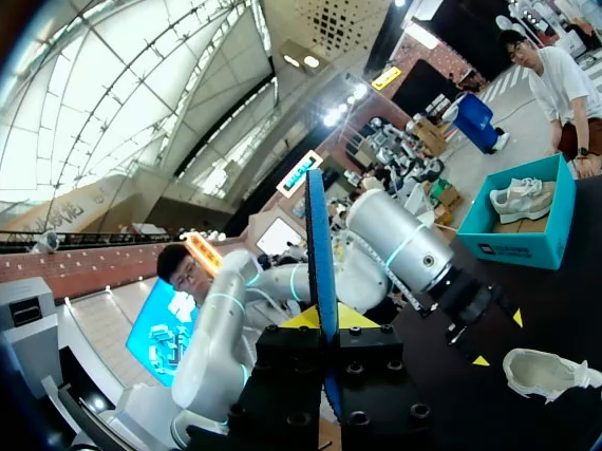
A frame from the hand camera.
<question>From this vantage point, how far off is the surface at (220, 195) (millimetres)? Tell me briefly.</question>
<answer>The depth of the surface at (220, 195) is 7383 millimetres.</answer>
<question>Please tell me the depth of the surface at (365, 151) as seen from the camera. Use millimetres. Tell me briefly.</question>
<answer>The distance from the camera to the surface at (365, 151) is 6487 millimetres.</answer>
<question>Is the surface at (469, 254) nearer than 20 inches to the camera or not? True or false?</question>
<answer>False</answer>
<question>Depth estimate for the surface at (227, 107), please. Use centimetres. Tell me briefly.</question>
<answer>The surface at (227, 107) sits 546.7 centimetres from the camera.</answer>
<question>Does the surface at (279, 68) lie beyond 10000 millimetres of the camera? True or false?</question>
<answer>False</answer>
